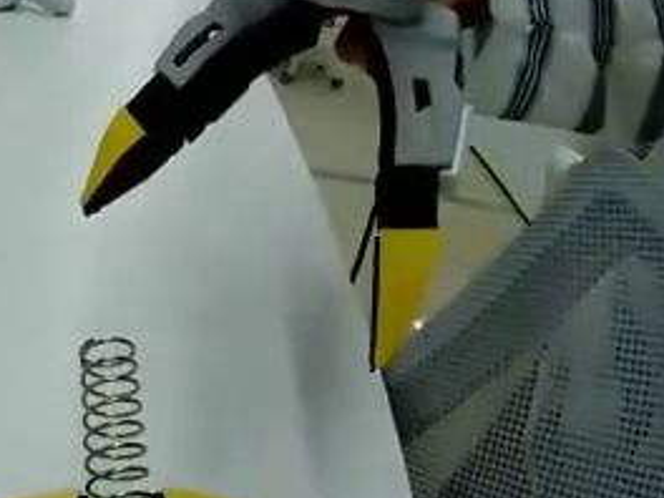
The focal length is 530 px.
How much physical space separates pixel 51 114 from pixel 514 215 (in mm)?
2470

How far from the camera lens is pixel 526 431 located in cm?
24.2

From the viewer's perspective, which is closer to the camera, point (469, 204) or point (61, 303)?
point (61, 303)

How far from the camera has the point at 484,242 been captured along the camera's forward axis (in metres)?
2.235

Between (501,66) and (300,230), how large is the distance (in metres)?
0.174

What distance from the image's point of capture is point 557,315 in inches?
9.57

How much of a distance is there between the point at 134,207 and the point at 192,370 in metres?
0.129

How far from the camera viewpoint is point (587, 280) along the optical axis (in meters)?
0.235

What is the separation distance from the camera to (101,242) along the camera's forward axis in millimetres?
279

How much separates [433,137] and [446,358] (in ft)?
0.418

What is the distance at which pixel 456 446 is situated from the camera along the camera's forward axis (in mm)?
264

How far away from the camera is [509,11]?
0.225m

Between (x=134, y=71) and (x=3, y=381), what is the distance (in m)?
0.382

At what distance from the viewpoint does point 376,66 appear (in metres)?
0.200

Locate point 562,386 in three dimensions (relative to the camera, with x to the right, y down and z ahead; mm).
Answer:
(117, 63, 238)

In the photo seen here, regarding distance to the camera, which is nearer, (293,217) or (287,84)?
(293,217)

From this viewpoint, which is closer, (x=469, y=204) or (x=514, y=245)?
(x=514, y=245)

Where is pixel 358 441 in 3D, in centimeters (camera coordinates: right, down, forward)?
(1.7, 8.9, 24.2)

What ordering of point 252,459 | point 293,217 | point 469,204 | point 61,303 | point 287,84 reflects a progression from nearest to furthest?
point 252,459 → point 61,303 → point 293,217 → point 469,204 → point 287,84

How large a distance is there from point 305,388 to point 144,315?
88 millimetres

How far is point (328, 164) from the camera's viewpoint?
2.293m

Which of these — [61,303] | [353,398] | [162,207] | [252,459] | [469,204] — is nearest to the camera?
[252,459]

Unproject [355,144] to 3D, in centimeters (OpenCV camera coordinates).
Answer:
(13.0, -49.3, 254.6)
